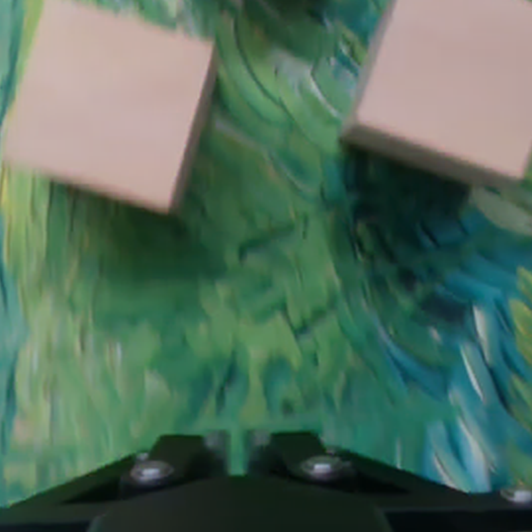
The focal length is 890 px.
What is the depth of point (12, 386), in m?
0.36
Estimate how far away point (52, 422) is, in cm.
35.9
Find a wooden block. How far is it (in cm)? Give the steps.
Pixel: (103, 125)
Opposite edges: (24, 77), (200, 131)
Size in pixels = sqrt((200 - 24)^2 + (131 - 77)^2) = 184 px
Physical size ≈ 6.2 cm
Distance from the camera = focal length * physical size / size in pixels = 890 * 6.2 / 184 = 30.0 cm
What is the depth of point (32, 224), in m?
0.36
